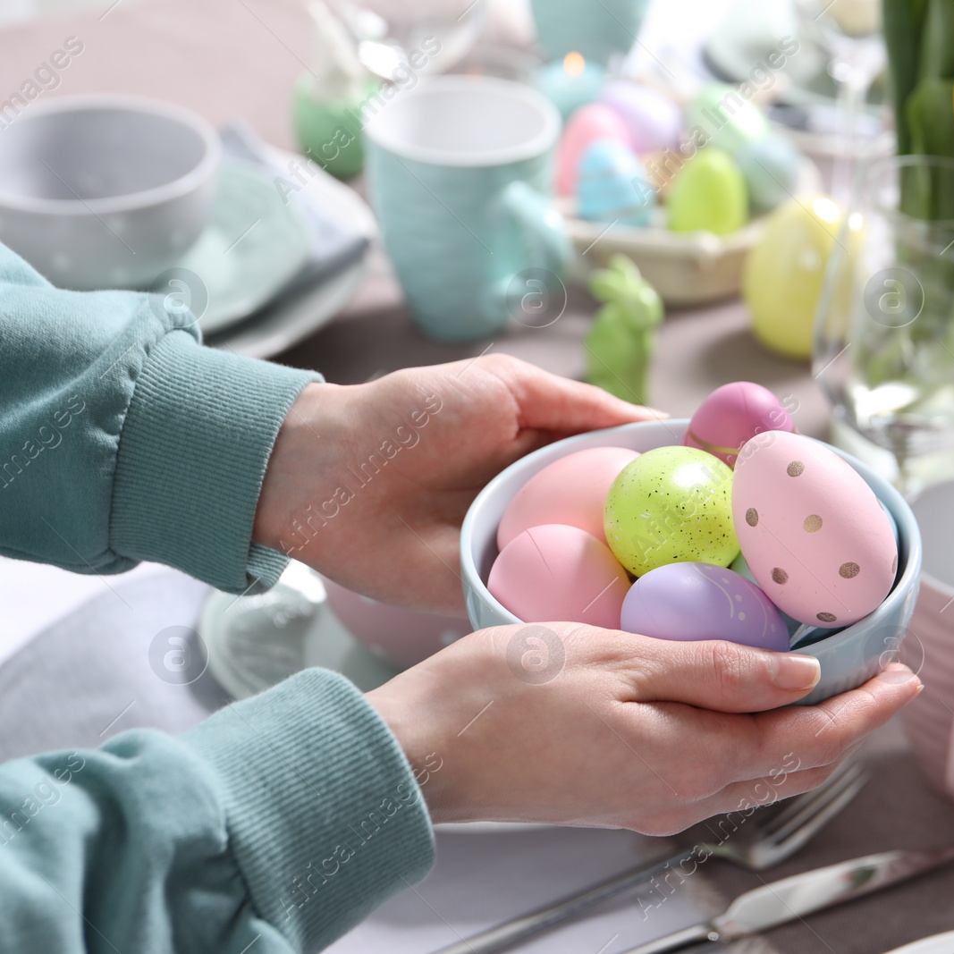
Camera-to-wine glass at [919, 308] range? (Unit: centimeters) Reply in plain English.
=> About 72.1 centimetres from the camera.
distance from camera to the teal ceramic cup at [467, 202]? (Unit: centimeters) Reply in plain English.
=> Maybe 81.1 centimetres.
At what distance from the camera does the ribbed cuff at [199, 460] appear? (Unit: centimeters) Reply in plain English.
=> It's 62.0 centimetres away.
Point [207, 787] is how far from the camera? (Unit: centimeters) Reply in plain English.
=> The depth is 51.2 centimetres.
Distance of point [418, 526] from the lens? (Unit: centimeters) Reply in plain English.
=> It's roughly 65.6 centimetres from the lens.
